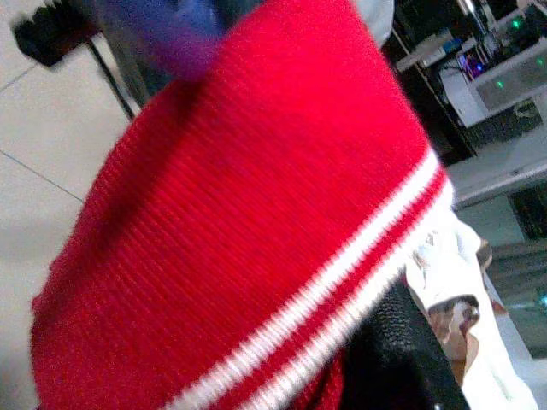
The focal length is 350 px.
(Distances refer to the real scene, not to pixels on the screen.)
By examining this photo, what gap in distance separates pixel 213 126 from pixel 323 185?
17mm

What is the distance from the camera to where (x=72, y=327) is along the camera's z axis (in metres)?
0.06

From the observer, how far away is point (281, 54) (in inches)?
1.95

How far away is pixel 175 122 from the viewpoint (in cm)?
5.0

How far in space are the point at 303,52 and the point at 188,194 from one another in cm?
2.6

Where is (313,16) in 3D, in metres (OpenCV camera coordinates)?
(0.006, -0.028, 0.052)

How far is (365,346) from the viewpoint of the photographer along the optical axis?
0.06 m

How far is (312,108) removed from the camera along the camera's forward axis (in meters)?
0.05

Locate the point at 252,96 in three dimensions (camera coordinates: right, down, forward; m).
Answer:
(-0.003, -0.015, 0.048)

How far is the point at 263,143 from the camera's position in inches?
1.80

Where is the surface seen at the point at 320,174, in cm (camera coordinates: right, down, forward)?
(0.6, -0.3, 4.7)

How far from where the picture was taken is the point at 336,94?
5.1 cm

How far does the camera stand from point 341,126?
0.05 m

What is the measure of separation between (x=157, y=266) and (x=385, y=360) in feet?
0.12

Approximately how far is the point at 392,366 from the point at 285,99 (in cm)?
4.4

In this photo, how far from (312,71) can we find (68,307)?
0.06 meters

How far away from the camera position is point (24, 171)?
0.78 metres
